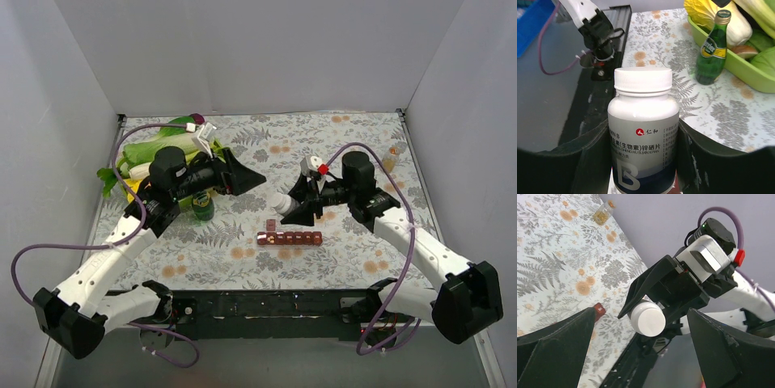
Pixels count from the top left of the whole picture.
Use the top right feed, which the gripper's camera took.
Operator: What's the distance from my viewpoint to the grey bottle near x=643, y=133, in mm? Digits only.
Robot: 92
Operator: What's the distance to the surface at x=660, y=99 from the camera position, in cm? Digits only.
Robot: 10
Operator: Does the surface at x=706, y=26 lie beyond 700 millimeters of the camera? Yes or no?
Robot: no
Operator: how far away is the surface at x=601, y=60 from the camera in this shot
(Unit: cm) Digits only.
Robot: 51
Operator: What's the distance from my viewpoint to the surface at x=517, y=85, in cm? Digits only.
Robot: 53
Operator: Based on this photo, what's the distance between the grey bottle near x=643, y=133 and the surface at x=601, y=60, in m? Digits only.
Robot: 0.47
